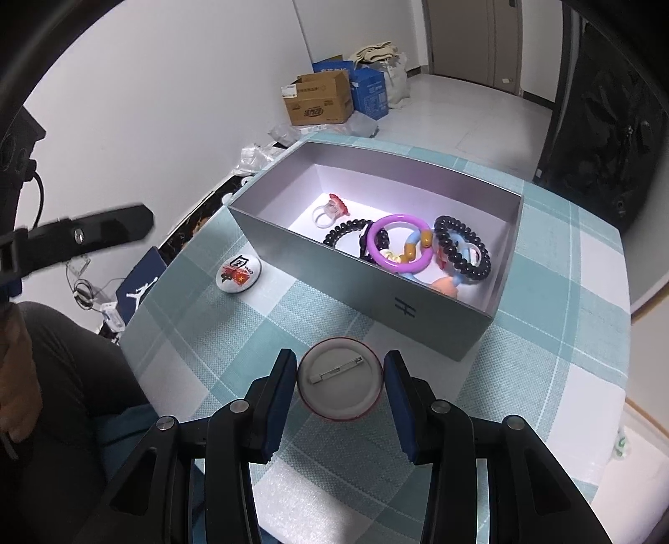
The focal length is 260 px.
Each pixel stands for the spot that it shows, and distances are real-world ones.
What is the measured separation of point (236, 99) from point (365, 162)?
102.1cm

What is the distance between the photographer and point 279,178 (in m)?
0.197

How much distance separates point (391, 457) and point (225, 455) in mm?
106

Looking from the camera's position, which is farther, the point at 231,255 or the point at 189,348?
the point at 231,255

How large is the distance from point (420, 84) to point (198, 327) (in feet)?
7.241

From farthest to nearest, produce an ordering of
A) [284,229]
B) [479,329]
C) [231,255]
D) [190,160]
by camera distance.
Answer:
[190,160] → [231,255] → [284,229] → [479,329]

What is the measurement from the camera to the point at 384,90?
105.5cm

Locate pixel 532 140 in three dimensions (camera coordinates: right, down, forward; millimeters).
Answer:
(1041, -816, 941)

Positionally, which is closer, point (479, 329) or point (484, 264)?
point (479, 329)

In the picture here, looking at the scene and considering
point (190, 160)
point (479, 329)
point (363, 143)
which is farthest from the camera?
point (190, 160)

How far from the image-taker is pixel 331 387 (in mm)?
113

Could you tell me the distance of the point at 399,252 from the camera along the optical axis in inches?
7.67

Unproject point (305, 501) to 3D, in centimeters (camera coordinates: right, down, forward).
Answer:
(-2.2, 12.6, 11.5)

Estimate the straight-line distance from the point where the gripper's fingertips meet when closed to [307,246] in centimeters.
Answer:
6.5

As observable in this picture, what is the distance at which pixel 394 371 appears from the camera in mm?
100

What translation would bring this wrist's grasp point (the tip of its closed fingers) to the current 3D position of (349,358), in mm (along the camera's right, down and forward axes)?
(3, -4, -9)

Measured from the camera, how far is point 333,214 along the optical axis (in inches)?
8.70

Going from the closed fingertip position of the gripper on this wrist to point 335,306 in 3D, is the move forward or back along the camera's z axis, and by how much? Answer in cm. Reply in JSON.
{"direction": "forward", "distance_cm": 5.3}

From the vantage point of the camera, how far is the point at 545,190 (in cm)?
20.6

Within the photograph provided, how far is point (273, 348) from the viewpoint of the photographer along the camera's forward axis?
173 mm

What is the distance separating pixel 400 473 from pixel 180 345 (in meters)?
0.193

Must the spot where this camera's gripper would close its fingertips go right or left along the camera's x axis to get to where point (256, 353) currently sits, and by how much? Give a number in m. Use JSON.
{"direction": "left", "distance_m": 0.062}

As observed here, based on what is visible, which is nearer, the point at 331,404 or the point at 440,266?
the point at 331,404

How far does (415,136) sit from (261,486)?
4.317 feet

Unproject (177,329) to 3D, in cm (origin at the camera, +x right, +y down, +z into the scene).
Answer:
(-14.7, 3.5, 19.5)

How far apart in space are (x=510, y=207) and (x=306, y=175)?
0.568 feet

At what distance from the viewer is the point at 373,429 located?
0.134 m
